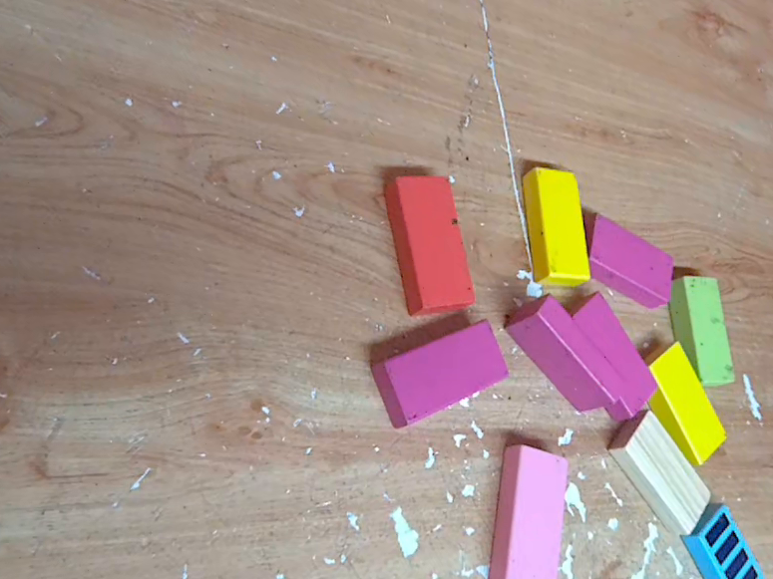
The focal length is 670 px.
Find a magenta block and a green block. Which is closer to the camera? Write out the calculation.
Magenta block: pixel (458, 365), depth ≈ 30.3 cm
Green block: pixel (697, 315), depth ≈ 39.0 cm
Comparison: 30.3 < 39.0
Answer: magenta block
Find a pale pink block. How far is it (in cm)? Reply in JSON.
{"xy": [531, 510], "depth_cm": 30.8}
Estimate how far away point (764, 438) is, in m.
0.419
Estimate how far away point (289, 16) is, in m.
0.315
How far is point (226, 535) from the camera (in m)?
0.256
